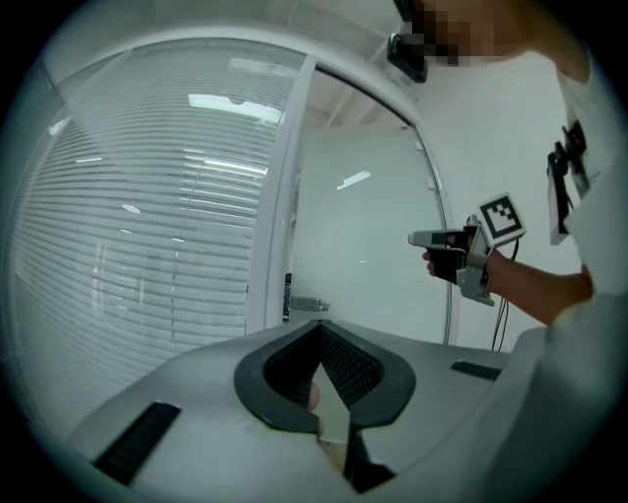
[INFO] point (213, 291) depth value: 28 cm.
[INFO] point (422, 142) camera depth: 80 cm.
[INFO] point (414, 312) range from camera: 55 cm.
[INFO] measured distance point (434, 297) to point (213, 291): 88 cm.
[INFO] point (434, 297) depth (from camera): 60 cm.
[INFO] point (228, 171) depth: 32 cm.
